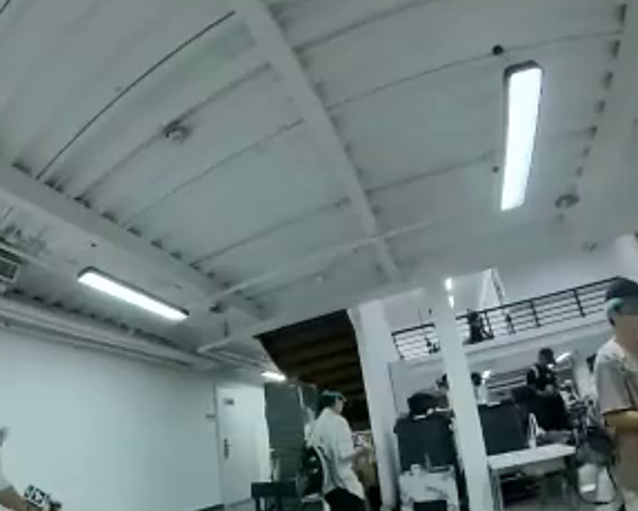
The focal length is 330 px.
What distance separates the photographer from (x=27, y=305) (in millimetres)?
2360

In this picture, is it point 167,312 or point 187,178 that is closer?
point 187,178

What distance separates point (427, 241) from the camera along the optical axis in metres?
3.248

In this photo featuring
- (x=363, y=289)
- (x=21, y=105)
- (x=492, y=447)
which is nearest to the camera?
(x=21, y=105)

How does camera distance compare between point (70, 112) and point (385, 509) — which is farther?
point (385, 509)

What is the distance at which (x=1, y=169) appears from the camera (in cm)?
154.9

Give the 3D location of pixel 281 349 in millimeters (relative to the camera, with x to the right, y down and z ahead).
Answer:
(-507, 1262, 4379)

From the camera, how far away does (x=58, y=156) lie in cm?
171.9

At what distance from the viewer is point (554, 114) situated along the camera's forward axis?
2.073 metres

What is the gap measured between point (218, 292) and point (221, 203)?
41.98 inches

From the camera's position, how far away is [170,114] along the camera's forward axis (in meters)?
1.745

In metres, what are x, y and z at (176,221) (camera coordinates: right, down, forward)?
(-1.056, -0.293, 2.448)

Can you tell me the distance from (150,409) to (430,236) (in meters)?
3.794

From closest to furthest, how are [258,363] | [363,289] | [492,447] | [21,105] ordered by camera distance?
[21,105], [492,447], [363,289], [258,363]

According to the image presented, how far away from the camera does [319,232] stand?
289.2cm

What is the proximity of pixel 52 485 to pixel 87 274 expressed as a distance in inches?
84.17

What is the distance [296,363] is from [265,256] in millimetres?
2024

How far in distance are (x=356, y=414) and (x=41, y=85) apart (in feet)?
15.603

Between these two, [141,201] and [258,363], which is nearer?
[141,201]

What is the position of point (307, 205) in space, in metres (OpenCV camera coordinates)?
(-0.081, -0.379, 2.593)

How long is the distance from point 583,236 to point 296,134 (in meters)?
3.006

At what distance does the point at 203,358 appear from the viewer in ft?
14.004

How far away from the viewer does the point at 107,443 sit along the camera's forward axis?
9.252ft
